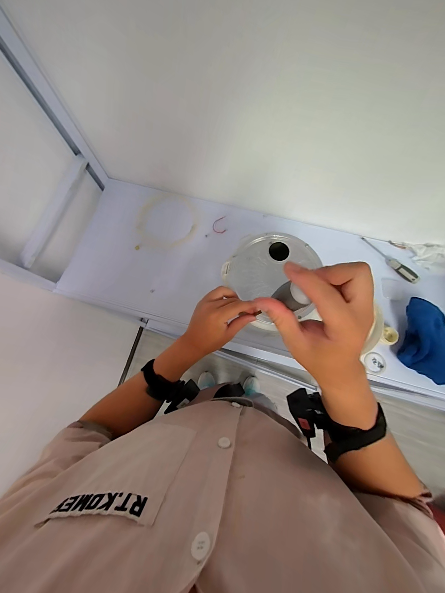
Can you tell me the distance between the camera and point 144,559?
161 millimetres

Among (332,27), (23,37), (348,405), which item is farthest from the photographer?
(332,27)

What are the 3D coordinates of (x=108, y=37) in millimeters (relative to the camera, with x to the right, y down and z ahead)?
(-241, -551, 474)

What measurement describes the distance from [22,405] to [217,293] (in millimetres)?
755

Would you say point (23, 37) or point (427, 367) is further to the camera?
point (427, 367)

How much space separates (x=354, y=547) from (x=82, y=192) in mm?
904

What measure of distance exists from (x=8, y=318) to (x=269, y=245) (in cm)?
71.4

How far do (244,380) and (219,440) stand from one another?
4.092 ft

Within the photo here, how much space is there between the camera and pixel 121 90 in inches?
21.94

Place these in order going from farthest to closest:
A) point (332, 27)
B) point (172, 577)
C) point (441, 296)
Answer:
point (441, 296)
point (332, 27)
point (172, 577)

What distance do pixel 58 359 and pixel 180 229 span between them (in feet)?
1.97

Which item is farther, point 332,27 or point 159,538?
point 332,27

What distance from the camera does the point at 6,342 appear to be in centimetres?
62.5

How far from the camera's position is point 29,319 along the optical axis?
652mm

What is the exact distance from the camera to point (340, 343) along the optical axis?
19.4 cm

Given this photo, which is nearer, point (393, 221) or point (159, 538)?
point (159, 538)

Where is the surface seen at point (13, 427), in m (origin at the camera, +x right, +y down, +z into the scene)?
(-0.625, 0.390, 0.667)

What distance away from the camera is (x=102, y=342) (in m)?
0.84

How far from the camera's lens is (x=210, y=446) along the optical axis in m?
0.27

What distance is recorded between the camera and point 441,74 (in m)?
0.50

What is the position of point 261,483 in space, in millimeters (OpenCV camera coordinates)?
(40, 191, 228)

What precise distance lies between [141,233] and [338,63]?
66.5cm

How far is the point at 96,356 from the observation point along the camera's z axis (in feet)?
2.74
